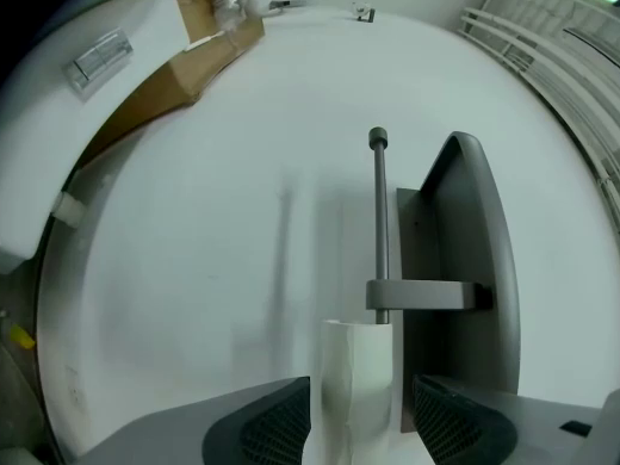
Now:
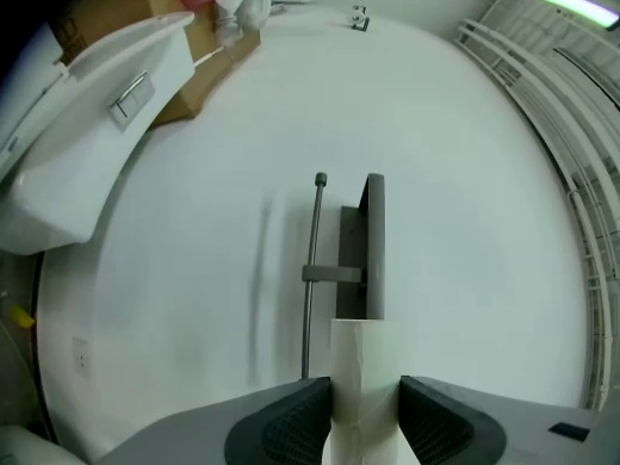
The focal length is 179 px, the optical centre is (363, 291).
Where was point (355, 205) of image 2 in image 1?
[416, 187]
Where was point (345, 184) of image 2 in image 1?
[393, 157]
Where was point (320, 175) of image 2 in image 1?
[377, 131]
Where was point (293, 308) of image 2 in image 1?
hidden
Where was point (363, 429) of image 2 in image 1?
moved
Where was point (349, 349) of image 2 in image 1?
moved
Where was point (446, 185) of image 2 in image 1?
[504, 166]
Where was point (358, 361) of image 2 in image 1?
moved
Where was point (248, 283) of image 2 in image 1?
[263, 305]
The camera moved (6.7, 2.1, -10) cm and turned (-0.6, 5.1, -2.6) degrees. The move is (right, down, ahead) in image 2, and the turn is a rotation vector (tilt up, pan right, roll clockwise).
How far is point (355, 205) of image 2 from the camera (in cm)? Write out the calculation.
In image 1: (416, 187)
Lens distortion: too large to triangulate
Depth by eye ≈ 31.6 cm
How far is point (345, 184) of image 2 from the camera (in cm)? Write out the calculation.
In image 1: (393, 157)
Lens distortion: too large to triangulate
Depth by eye ≈ 31.8 cm
